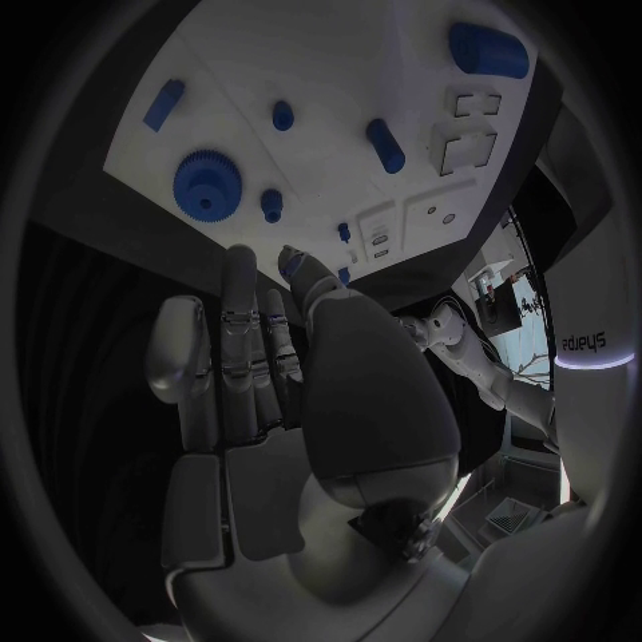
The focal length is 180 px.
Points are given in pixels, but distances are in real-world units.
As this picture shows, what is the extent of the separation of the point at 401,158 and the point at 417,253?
268 mm

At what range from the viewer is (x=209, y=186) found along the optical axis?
0.11m

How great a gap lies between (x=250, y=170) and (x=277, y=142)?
0.04 m

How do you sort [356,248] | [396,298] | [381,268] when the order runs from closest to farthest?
[356,248] → [381,268] → [396,298]

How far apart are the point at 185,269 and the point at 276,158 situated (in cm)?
19.1

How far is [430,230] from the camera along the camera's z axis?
24.8 centimetres

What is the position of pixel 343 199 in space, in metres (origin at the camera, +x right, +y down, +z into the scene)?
(0.029, -0.108, 0.183)

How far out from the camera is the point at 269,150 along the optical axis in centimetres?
10.8

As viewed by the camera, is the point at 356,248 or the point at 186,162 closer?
the point at 186,162

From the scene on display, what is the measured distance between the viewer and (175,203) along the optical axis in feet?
0.41

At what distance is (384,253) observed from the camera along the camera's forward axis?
28.5 cm

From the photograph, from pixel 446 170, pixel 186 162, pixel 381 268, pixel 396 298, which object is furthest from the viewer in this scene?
pixel 396 298

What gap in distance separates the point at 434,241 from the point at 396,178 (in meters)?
0.18

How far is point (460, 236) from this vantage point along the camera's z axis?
0.910 ft

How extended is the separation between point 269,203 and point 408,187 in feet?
0.53

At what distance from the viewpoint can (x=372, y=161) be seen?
0.429ft

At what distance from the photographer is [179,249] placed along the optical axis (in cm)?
17.9

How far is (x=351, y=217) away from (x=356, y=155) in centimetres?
8.5

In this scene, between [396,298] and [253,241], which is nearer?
[253,241]

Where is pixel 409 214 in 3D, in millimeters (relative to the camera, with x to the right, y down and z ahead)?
(125, -115, 209)

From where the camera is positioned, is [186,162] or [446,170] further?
[446,170]

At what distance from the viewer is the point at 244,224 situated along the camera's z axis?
0.18 m

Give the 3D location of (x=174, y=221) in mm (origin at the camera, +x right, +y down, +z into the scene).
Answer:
(-153, -85, 144)
